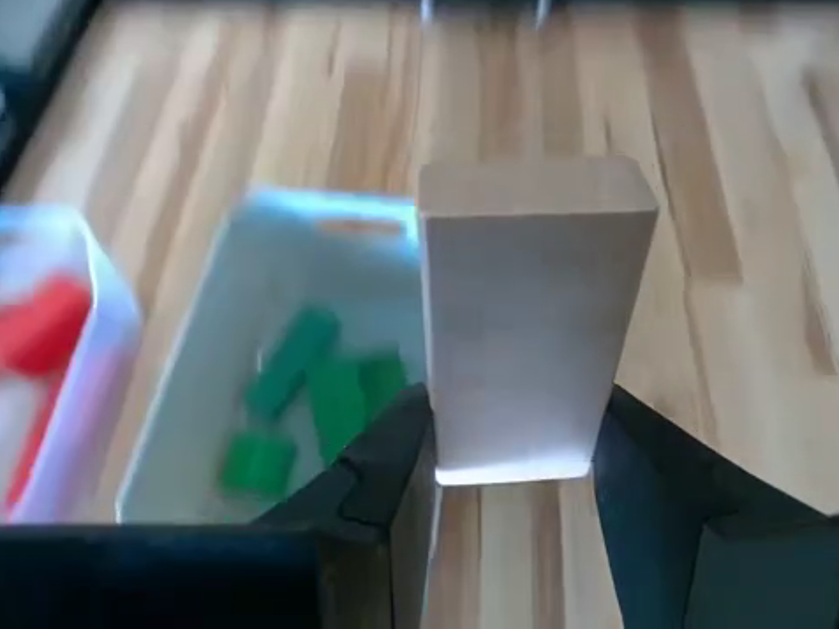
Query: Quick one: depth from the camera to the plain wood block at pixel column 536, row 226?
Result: 70 mm
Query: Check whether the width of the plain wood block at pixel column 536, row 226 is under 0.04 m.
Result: Yes
